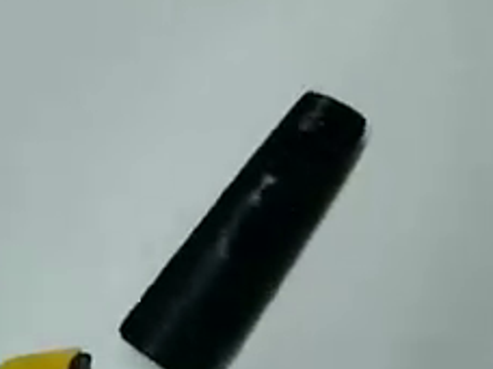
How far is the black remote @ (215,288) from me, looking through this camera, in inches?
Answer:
~6.6 inches
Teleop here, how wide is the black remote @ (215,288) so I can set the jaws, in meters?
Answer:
~0.040 meters
